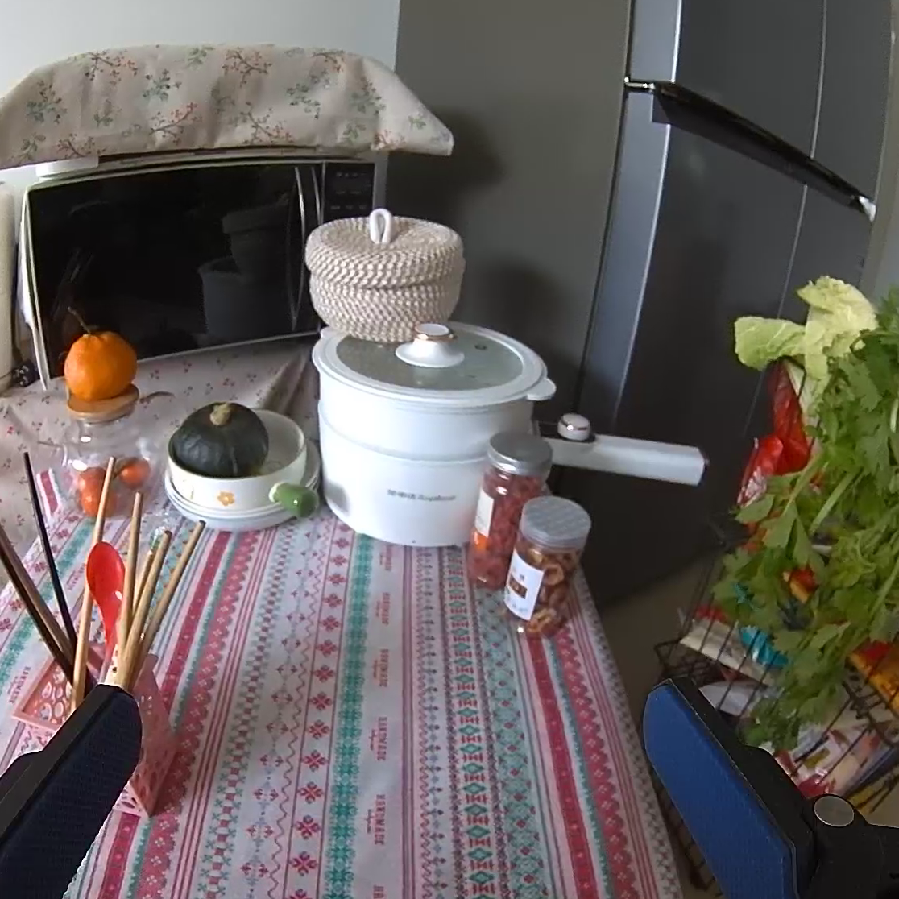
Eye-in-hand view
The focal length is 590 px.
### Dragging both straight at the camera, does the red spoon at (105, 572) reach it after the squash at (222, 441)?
no

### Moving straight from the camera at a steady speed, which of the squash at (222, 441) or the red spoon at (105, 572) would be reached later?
the squash

